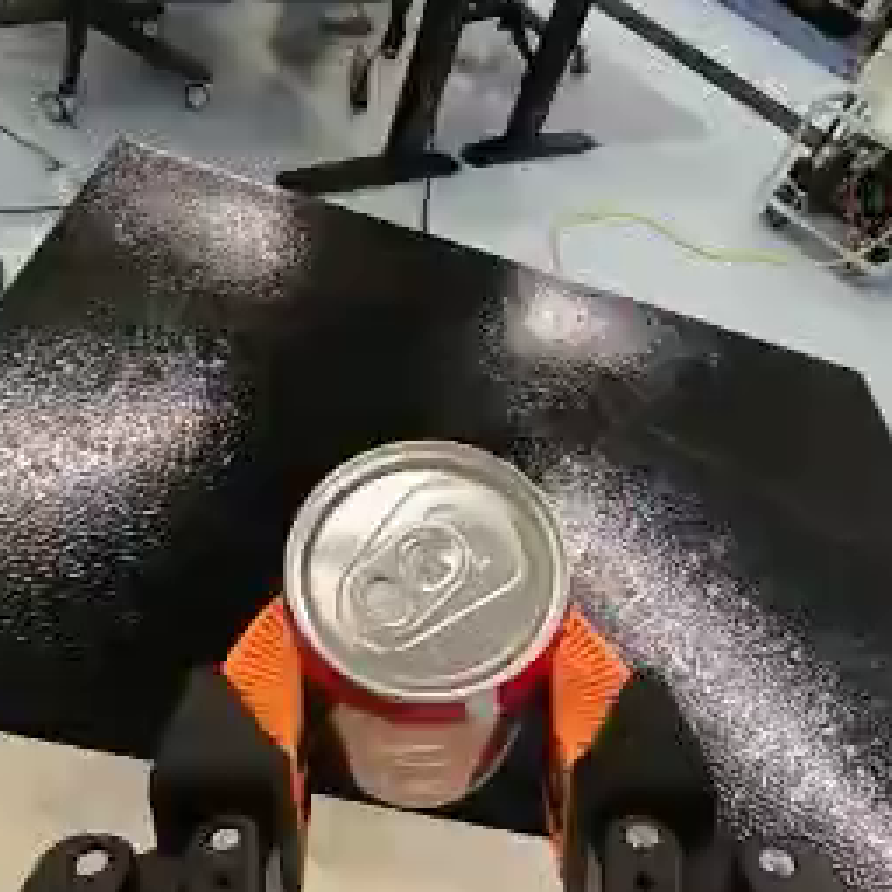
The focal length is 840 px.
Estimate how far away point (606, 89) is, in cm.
320.5
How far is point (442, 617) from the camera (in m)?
0.171
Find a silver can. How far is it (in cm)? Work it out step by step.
Location: (421, 550)
Endpoints: (304, 662), (570, 573)
Span in pixels = sqrt((570 - 304)^2 + (662 - 573)^2) = 280 px
Real span ≈ 5.7 cm
Depth = focal length * real span / span in pixels = 840 * 5.7 / 280 = 17.1 cm
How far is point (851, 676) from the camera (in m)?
0.352
